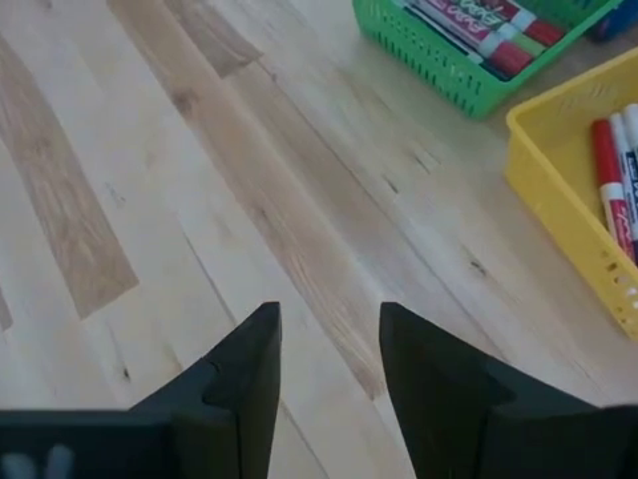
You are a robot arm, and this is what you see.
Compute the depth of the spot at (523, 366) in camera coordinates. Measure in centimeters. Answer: It's 25.4 cm away.
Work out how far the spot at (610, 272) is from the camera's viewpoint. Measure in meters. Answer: Estimated at 0.233 m.
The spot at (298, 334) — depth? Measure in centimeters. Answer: The camera is 26.8 cm from the spot at (298, 334).
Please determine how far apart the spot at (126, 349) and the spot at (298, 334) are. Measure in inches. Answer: Close to 4.4 in.
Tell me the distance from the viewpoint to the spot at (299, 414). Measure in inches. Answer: 9.9 in or so.
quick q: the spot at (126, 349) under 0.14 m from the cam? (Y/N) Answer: N.
